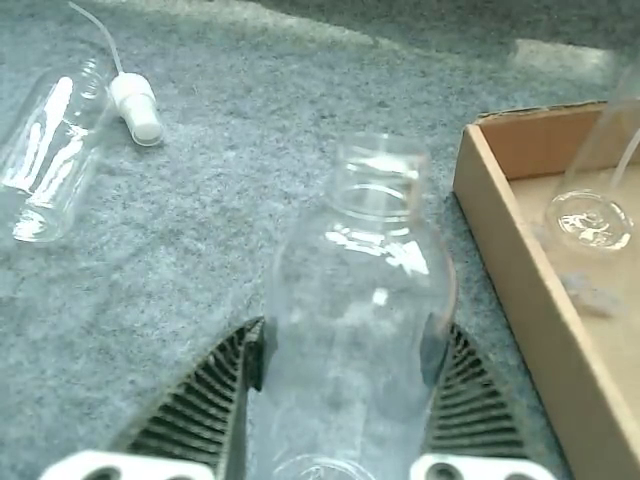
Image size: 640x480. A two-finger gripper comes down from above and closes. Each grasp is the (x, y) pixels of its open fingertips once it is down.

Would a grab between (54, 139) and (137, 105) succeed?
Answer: No

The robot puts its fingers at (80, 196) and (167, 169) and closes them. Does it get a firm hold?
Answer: No

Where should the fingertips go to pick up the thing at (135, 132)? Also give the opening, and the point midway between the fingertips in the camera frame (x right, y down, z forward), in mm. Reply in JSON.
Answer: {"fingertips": [[103, 129], [179, 106]], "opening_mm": 44, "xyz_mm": [-110, -71, 262]}

